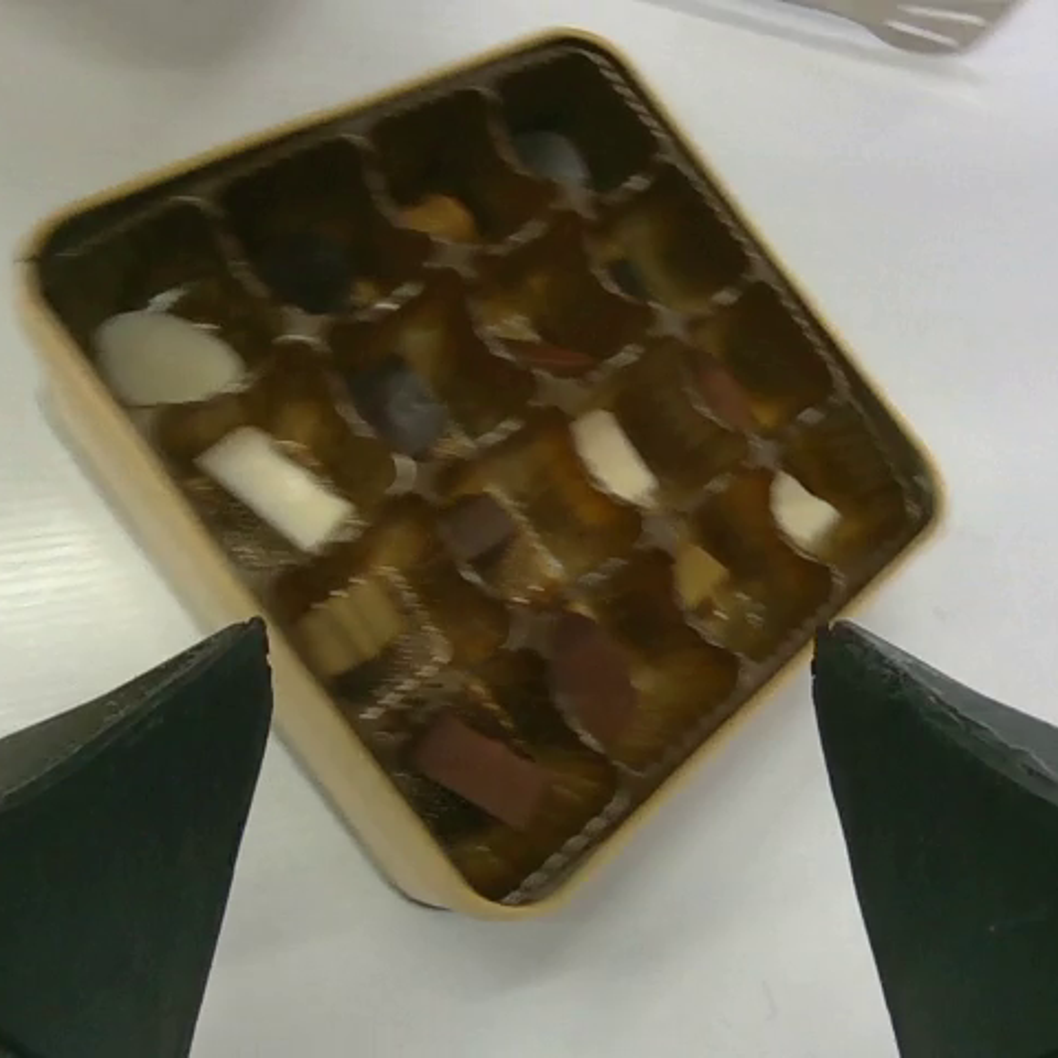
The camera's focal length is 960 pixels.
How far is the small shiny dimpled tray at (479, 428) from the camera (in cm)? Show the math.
Real size ≈ 17.7 cm
Edge pixels: (256, 140), (713, 740)
Size in the image = √((713 − 256)² + (740 − 140)²) = 754 px
Distance from the camera = focal length × real size ÷ size in the image = 960 × 17.7 ÷ 754 = 22.5 cm
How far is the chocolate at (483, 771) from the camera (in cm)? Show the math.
Real size ≈ 3.2 cm
Edge pixels: (422, 734), (539, 805)
Size in the image = √((539 − 422)² + (805 − 734)²) = 137 px
Distance from the camera = focal length × real size ÷ size in the image = 960 × 3.2 ÷ 137 = 22.4 cm
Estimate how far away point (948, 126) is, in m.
0.417
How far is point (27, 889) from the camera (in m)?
0.080
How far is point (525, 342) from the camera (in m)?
0.278
